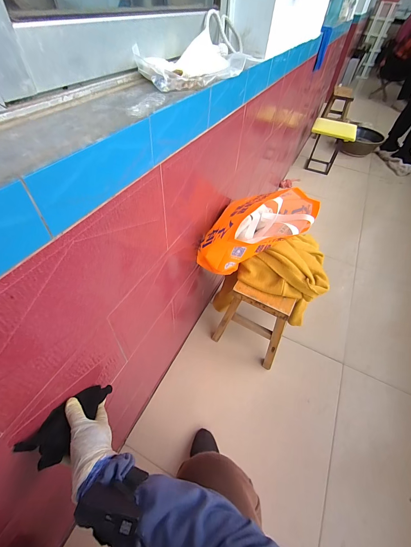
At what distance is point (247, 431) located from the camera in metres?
0.83

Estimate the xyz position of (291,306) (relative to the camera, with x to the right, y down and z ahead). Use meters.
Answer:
(0.238, 0.092, 0.704)

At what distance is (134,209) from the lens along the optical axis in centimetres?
39.8

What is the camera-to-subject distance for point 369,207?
1685 millimetres

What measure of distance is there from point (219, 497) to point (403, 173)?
2523 millimetres

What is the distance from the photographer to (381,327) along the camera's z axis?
1.10 metres

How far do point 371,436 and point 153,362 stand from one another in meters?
0.75

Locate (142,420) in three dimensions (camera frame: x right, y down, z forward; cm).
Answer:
(-20.5, 47.6, 81.9)

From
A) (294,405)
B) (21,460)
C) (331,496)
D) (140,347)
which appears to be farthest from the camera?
(294,405)

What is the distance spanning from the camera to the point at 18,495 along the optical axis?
1.328ft

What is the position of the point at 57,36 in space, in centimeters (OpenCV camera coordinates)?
(-18.3, -29.4, 31.1)

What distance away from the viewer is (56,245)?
0.29m

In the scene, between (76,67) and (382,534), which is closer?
(76,67)

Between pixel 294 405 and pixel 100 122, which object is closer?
pixel 100 122

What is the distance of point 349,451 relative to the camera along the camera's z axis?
2.633 ft

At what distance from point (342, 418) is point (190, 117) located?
1004 millimetres

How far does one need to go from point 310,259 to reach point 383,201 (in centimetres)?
152.5

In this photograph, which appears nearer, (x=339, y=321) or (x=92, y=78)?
(x=92, y=78)

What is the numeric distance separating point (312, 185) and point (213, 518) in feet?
6.08

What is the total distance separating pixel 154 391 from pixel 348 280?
1070 mm

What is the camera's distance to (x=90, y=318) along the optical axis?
15.83 inches

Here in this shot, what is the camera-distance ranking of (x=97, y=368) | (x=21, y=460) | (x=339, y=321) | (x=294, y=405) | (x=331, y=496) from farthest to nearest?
(x=339, y=321)
(x=294, y=405)
(x=331, y=496)
(x=97, y=368)
(x=21, y=460)

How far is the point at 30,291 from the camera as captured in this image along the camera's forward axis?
28.4 cm
